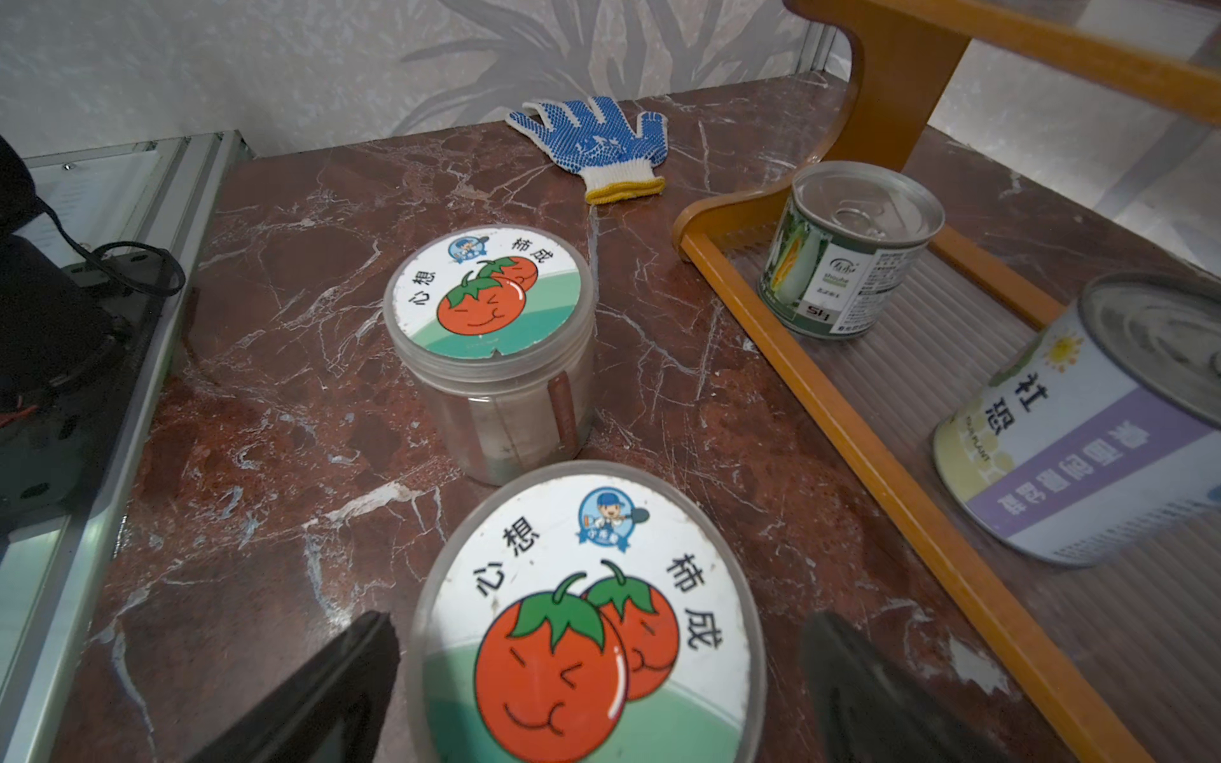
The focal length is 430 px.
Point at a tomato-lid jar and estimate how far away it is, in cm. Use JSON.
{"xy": [489, 297], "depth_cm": 17.0}
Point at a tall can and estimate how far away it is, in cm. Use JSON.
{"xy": [862, 218], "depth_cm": 22.0}
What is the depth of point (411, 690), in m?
0.095
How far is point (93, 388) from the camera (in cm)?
23.4
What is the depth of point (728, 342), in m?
0.274
